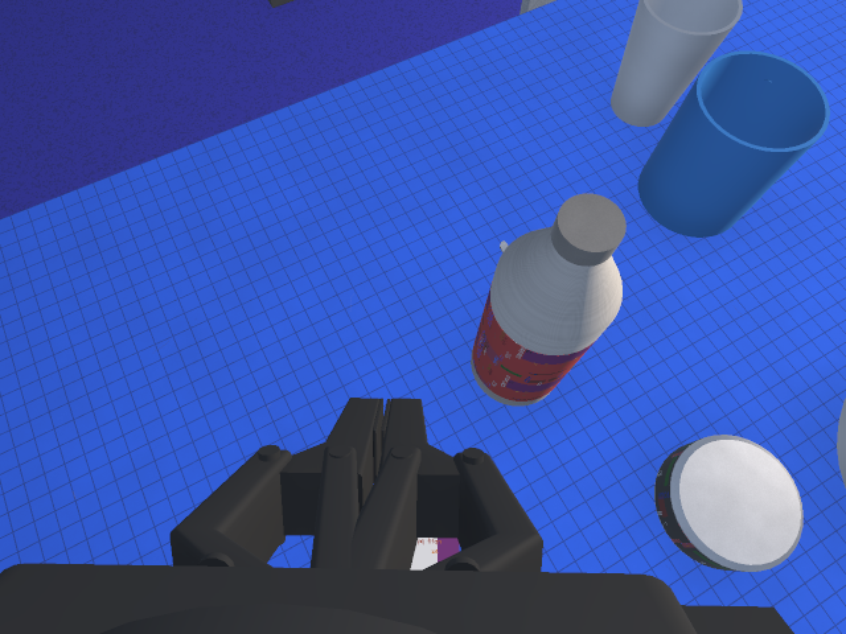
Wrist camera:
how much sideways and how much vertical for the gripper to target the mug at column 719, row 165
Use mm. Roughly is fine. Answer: Correction is 217 mm to the right and 73 mm up.
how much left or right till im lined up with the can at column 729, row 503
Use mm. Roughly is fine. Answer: Roughly 204 mm to the right for the can at column 729, row 503.
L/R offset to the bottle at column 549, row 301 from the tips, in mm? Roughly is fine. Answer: Roughly 70 mm to the right for the bottle at column 549, row 301.
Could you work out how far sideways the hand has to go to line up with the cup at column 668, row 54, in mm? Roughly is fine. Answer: About 197 mm to the right, I think.
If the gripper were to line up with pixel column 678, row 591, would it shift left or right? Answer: It's right for pixel column 678, row 591.
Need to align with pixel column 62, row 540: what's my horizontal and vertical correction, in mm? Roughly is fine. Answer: 236 mm to the left and 173 mm down, roughly.
